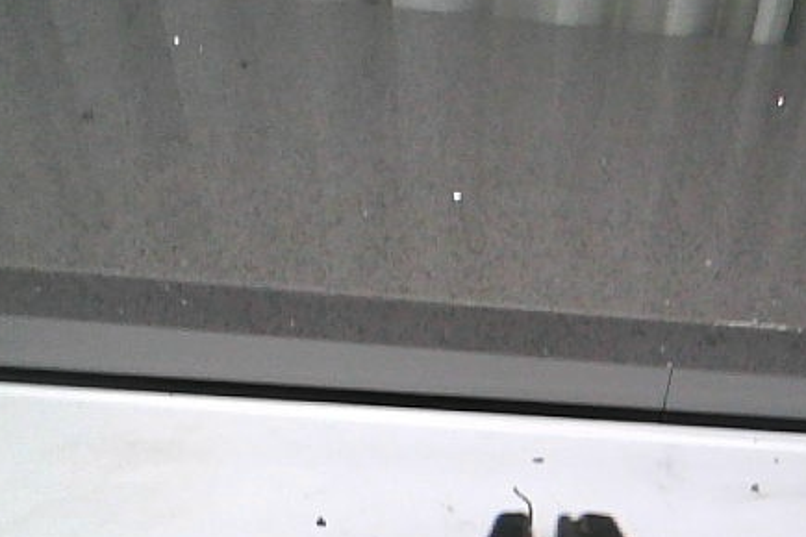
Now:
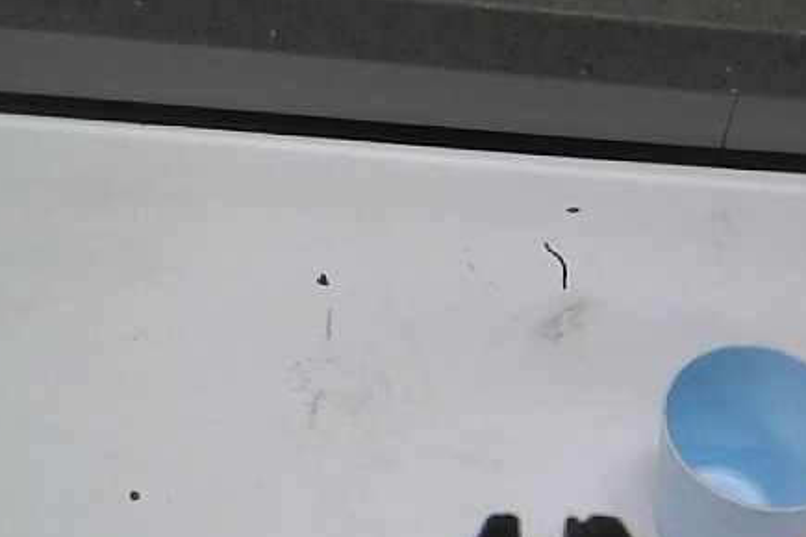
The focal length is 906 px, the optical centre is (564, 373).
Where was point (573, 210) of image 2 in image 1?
[538, 460]
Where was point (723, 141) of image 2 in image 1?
[663, 404]
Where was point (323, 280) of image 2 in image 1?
[321, 522]
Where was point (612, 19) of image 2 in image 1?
[567, 311]
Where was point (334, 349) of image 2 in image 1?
out of view
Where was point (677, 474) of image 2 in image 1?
out of view
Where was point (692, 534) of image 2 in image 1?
out of view
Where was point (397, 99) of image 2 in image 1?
[391, 372]
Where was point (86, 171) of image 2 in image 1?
[121, 434]
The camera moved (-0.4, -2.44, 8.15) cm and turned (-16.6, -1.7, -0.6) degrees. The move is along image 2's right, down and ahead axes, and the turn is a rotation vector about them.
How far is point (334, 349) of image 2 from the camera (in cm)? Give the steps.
Same point in image 1: out of view, so can't triangulate
Depth ≈ 45.3 cm
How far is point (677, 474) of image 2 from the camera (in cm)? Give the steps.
Same point in image 1: out of view, so can't triangulate
Depth ≈ 34.8 cm
